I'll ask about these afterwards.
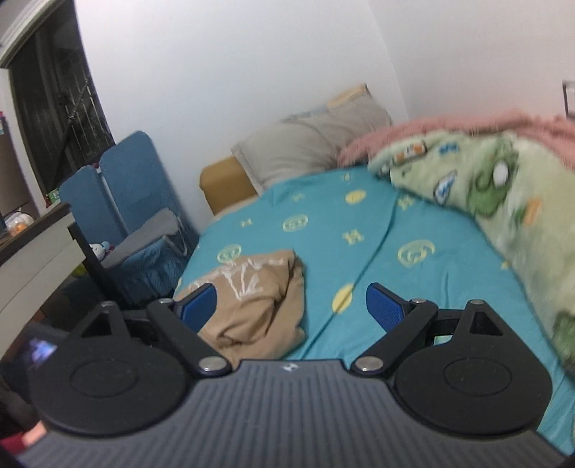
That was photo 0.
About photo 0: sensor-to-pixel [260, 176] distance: 108.6 cm.
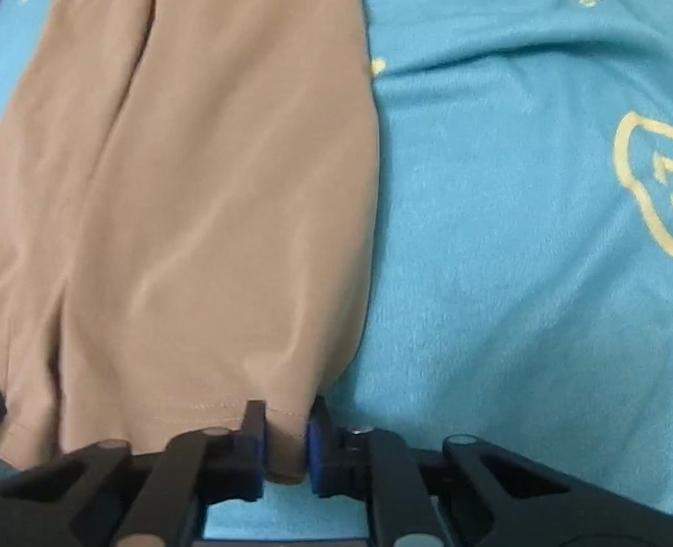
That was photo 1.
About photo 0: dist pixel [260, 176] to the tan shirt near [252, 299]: 75.2 cm.
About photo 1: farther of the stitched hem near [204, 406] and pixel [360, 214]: Pixel [360, 214].
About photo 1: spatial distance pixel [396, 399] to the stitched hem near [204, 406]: 6.7 cm.
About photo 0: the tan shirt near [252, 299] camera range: 40.7 cm.
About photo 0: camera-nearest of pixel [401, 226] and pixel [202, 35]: Pixel [401, 226].
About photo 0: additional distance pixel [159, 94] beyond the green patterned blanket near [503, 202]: 77.4 cm.
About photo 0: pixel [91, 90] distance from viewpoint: 110.3 cm.
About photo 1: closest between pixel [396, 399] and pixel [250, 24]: Pixel [396, 399].
